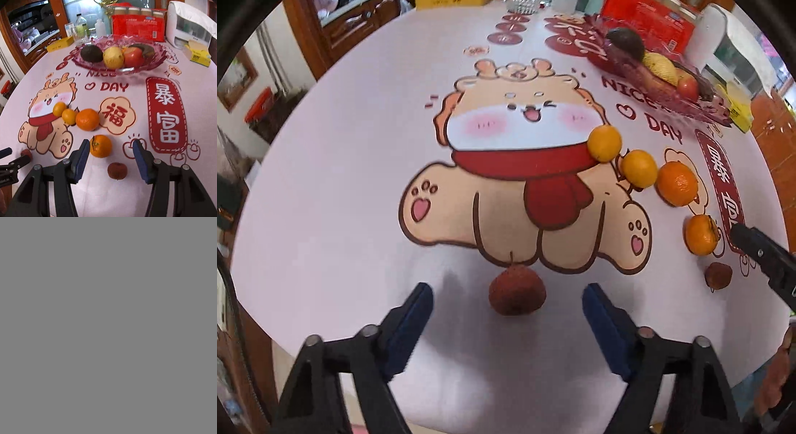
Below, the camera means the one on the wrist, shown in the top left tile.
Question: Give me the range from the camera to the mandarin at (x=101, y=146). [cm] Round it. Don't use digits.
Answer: Fifteen centimetres

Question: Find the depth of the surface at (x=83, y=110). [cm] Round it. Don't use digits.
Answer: Nineteen centimetres

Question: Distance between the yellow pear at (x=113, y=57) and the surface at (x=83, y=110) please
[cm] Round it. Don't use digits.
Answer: Sixteen centimetres

